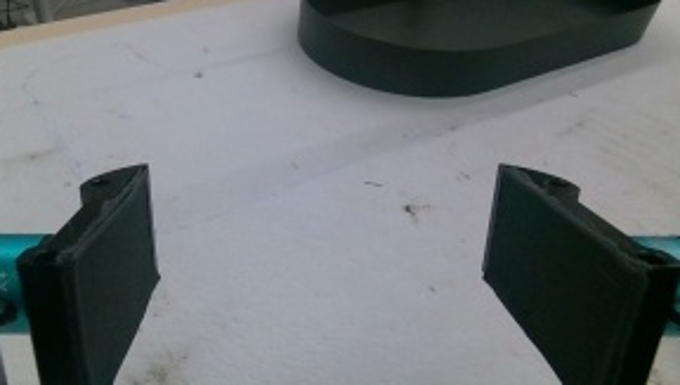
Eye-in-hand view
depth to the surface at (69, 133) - 0.248m
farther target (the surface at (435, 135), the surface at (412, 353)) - the surface at (435, 135)
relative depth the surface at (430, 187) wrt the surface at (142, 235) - 0.156m
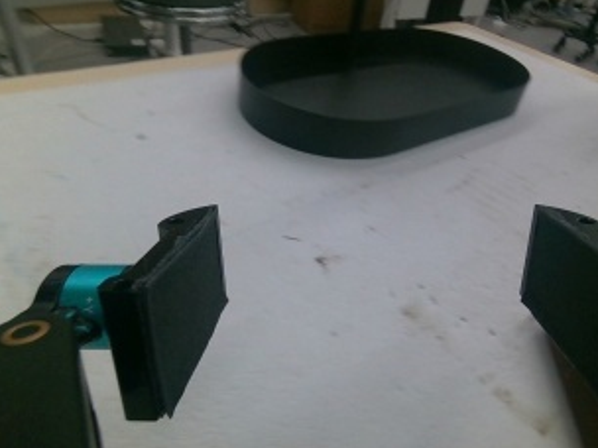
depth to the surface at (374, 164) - 0.296m
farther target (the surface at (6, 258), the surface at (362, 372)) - the surface at (6, 258)
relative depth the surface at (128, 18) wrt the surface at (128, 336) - 2.074m
